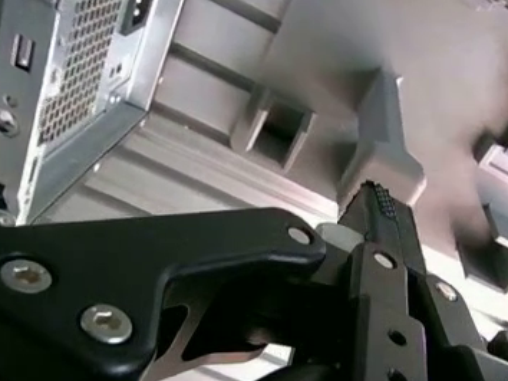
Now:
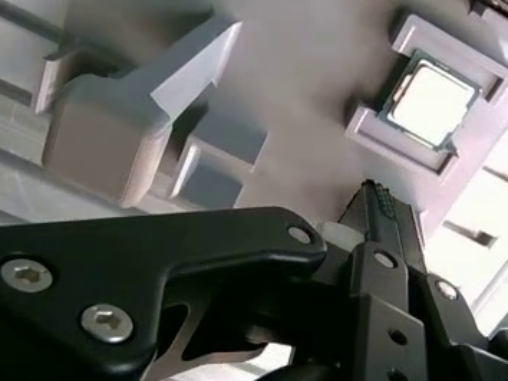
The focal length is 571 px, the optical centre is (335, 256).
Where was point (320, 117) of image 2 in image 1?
[458, 151]
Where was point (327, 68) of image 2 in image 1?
[467, 113]
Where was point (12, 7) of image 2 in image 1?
[215, 64]
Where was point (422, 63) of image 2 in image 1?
out of view
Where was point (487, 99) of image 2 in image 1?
out of view
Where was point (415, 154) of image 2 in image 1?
out of view
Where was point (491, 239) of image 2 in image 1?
out of view
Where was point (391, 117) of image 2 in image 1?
out of view
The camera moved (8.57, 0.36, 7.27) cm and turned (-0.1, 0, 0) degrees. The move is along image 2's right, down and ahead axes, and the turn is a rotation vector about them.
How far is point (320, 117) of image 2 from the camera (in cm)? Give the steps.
In image 1: (458, 151)
Lens distortion: small
Corrected for the turn = (458, 151) rotated by (0.1, 0, 0) degrees = (458, 150)
Shift in x = 458 - 320 = 138 px
Pixels from centre = 458 - 335 = 123 px
Depth = (focal length * move right - pixels from centre * move ahead) / shift = (571 * 8.57 - 123 * 7.27) / 138 = (4893.47 - 894.21) / 138 = 3999.26 / 138 = 29.0 cm
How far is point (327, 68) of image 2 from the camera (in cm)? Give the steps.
In image 1: (467, 113)
Lens distortion: small
Corrected for the turn = (467, 113) rotated by (0.1, 0, 0) degrees = (467, 112)
Shift in x = 467 - 327 = 140 px
Pixels from centre = 467 - 335 = 132 px
Depth = (focal length * move right - pixels from centre * move ahead) / shift = (571 * 8.57 - 132 * 7.27) / 140 = (4893.47 - 959.64) / 140 = 3933.83 / 140 = 28.1 cm
